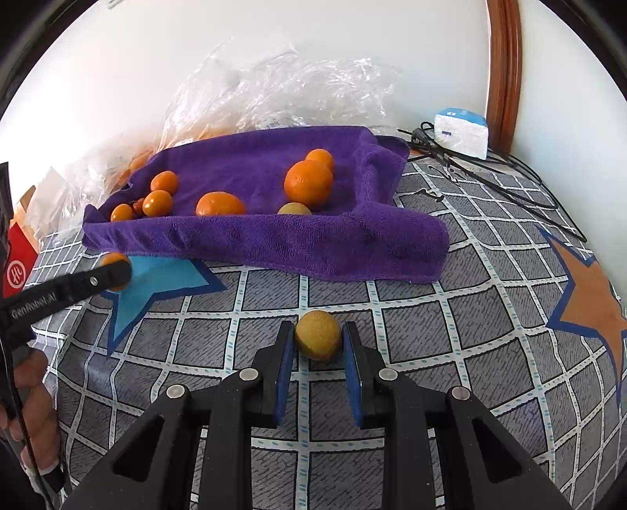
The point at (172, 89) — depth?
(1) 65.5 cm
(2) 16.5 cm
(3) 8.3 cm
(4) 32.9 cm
4

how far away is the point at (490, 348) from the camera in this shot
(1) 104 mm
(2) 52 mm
1

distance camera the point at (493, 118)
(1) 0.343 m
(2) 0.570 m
1

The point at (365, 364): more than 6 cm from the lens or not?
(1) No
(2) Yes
2

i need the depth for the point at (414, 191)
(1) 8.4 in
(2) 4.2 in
1

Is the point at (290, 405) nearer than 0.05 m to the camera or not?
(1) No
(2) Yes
1

